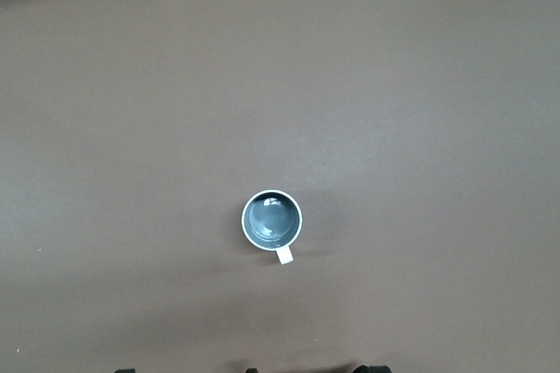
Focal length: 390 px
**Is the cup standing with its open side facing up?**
Yes, the cup's open side faces up.

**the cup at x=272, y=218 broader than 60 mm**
yes

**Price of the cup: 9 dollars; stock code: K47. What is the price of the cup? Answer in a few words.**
9 dollars

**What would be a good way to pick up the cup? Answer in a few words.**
Grip its handle or rim gently.

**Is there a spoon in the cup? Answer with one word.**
No

